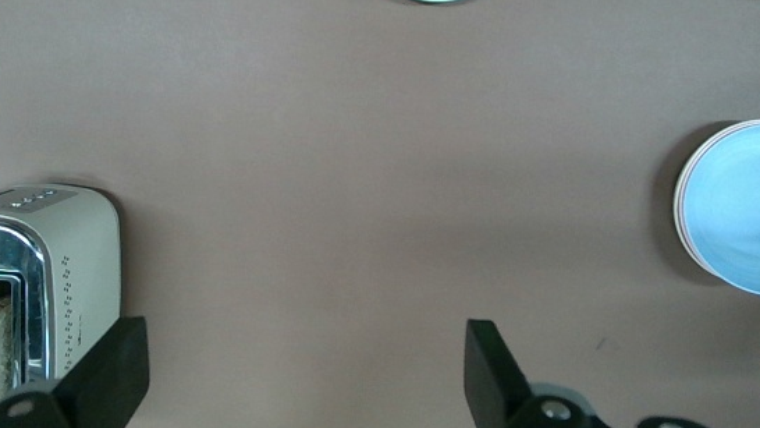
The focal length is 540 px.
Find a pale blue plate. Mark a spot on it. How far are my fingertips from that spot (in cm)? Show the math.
Where the fingertips would meet: pixel (305, 352), depth ≈ 16.4 cm
Pale blue plate: pixel (730, 183), depth ≈ 64.1 cm
Forward = object depth - fingertip depth = 64.1 - 16.4 = 47.7 cm
Right of the fingertips ≈ 47.8 cm
Down from the fingertips ≈ -2.0 cm
Total distance = √(forward² + right² + down²) = √(47.7² + 47.8² + (-2.0)²) = 67.6 cm
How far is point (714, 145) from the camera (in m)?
0.63
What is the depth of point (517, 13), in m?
0.63
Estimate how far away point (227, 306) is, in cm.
66.3
